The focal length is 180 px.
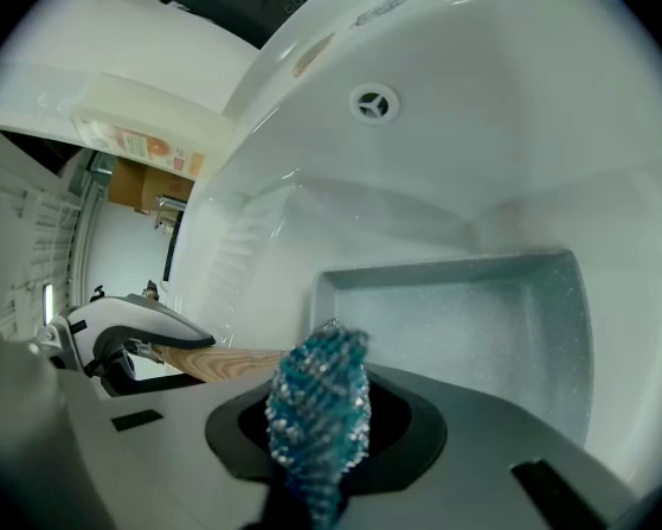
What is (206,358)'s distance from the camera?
0.362 feet

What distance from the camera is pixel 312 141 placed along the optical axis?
0.116m

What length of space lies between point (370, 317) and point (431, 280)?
0.184 feet

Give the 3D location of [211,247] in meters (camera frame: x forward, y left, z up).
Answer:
(0.264, 0.197, 0.031)

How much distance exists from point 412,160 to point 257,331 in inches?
7.53

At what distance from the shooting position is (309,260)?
0.562 feet

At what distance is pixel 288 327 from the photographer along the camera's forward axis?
0.160m

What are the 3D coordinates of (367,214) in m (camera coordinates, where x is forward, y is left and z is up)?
(0.172, -0.036, 0.050)

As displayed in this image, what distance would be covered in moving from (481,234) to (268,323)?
204 mm

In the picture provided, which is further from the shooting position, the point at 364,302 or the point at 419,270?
the point at 364,302

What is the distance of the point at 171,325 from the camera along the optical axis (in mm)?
99

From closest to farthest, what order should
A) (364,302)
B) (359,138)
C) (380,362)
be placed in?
1. (359,138)
2. (380,362)
3. (364,302)

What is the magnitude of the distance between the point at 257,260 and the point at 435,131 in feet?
0.560

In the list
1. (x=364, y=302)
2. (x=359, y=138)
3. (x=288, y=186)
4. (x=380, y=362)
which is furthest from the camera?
(x=288, y=186)

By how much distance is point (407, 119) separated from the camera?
0.078 meters

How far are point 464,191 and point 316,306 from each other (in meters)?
0.138

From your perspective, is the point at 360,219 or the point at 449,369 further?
the point at 360,219

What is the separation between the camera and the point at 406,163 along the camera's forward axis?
10.9cm

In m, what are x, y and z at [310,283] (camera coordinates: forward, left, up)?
(0.170, 0.019, -0.018)

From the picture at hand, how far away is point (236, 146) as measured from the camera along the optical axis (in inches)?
5.71

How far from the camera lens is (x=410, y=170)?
0.375ft

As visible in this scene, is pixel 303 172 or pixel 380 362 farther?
pixel 303 172

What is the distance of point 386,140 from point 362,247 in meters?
0.102
